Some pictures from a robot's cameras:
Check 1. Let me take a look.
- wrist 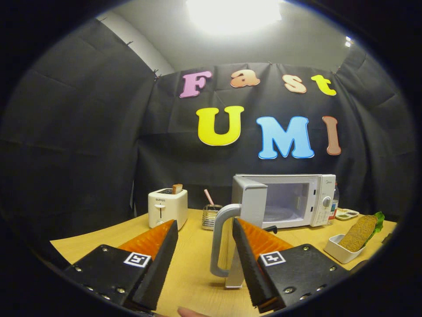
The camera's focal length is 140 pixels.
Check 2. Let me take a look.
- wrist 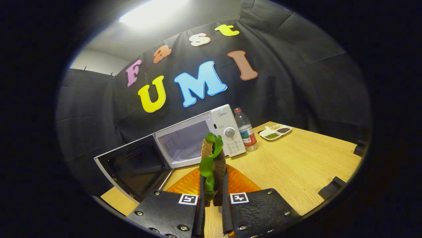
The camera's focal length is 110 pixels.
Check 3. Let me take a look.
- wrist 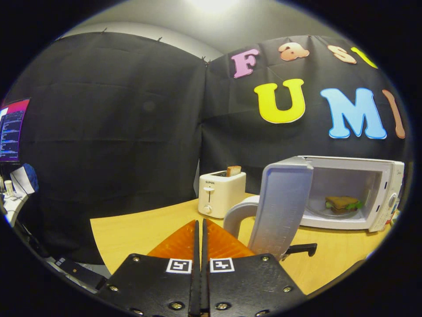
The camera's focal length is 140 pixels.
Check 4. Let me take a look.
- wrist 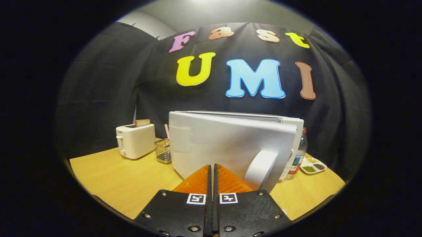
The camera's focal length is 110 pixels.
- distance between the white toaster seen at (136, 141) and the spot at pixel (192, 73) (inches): 23.1
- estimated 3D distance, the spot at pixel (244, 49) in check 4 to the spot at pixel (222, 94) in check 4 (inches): 16.2
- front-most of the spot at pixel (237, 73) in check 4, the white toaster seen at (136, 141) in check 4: white toaster seen at (136, 141) in check 4
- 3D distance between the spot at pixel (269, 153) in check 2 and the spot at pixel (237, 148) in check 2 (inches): 5.3
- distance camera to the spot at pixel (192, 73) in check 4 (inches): 26.0
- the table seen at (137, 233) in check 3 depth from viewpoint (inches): 11.1
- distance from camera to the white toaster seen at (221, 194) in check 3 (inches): 16.9
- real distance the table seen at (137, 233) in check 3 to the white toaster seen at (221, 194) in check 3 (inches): 10.9
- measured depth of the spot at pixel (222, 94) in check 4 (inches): 24.1
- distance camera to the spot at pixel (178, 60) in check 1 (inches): 75.8
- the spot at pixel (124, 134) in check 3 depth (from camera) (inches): 26.8
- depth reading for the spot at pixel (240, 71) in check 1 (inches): 38.9
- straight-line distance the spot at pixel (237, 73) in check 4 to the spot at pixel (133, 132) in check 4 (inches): 25.5
